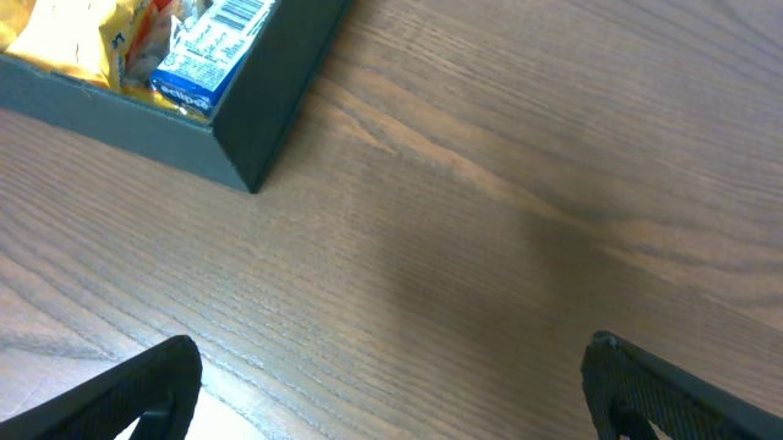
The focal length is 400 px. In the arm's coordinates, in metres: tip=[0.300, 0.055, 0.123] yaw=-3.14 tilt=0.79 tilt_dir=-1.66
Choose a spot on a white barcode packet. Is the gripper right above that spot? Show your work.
White barcode packet: at (191, 77)
Going straight down, the gripper lands at: (366, 365)
Error right in the picture ≈ -0.091 m
Error up in the picture ≈ 0.128 m
Picture right, in the arm's axes = (cos(yaw), sin(yaw)) = (cos(-3.14), sin(-3.14)) = (-1.000, -0.002)
Picture up, in the arm's axes = (-sin(yaw), cos(yaw)) = (0.002, -1.000)
Move = error right · picture right + error up · picture up = -0.091 · (-1.000, -0.002) + 0.128 · (0.002, -1.000) = (0.091, -0.128) m
New position = tip + move = (0.300, 0.055) + (0.091, -0.128) = (0.391, -0.073) m
Distance to move = √(0.091² + (-0.128)²) = 0.157 m
Lined up (within 0.02 m)? 0.157 ≥ 0.02, so no
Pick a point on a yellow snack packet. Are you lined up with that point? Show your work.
Yellow snack packet: at (75, 40)
Going straight down, the gripper lands at: (366, 365)
Error right in the picture ≈ -0.143 m
Error up in the picture ≈ 0.140 m
Picture right, in the arm's axes = (cos(yaw), sin(yaw)) = (cos(-3.14), sin(-3.14)) = (-1.000, -0.002)
Picture up, in the arm's axes = (-sin(yaw), cos(yaw)) = (0.002, -1.000)
Move = error right · picture right + error up · picture up = -0.143 · (-1.000, -0.002) + 0.140 · (0.002, -1.000) = (0.143, -0.140) m
New position = tip + move = (0.300, 0.055) + (0.143, -0.140) = (0.443, -0.085) m
Distance to move = √(0.143² + (-0.140)²) = 0.200 m
Lined up (within 0.02 m)? 0.200 ≥ 0.02, so no
